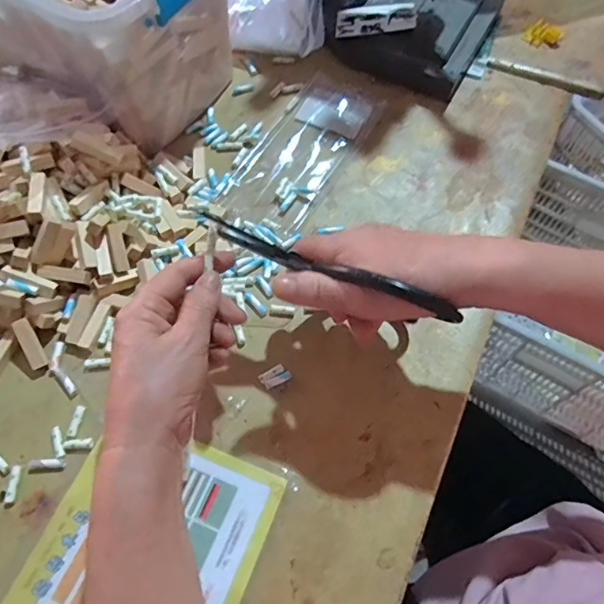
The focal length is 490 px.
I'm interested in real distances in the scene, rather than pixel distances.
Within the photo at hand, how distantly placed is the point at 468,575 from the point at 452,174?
0.355 meters

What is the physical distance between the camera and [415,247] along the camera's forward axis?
0.299 meters

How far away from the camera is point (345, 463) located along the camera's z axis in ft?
1.159

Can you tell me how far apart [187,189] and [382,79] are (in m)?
0.256

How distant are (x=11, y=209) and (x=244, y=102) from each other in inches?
10.28

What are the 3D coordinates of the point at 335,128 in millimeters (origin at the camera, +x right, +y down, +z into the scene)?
(35, -179, 506)

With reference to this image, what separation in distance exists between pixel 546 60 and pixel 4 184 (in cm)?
57.4

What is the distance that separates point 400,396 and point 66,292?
284mm

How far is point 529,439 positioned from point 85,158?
1.094 meters

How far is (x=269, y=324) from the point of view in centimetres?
40.4

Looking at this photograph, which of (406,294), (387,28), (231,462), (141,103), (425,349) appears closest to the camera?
(406,294)

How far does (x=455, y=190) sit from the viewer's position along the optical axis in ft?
1.547

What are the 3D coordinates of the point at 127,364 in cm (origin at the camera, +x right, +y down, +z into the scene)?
(-9.7, 3.4, 27.1)

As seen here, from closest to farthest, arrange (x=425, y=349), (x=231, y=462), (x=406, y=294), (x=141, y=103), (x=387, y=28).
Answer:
(x=406, y=294) → (x=231, y=462) → (x=425, y=349) → (x=141, y=103) → (x=387, y=28)

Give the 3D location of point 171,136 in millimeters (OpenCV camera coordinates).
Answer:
(-132, -168, 496)

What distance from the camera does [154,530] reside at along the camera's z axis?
0.838ft

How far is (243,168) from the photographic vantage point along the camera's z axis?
0.484 metres

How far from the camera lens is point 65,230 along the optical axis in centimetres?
38.6

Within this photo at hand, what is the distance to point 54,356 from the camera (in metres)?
0.388

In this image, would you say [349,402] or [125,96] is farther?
[125,96]

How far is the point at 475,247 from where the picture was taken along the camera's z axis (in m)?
0.291

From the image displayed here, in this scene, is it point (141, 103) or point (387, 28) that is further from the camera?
point (387, 28)

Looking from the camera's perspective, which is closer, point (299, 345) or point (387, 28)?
point (299, 345)
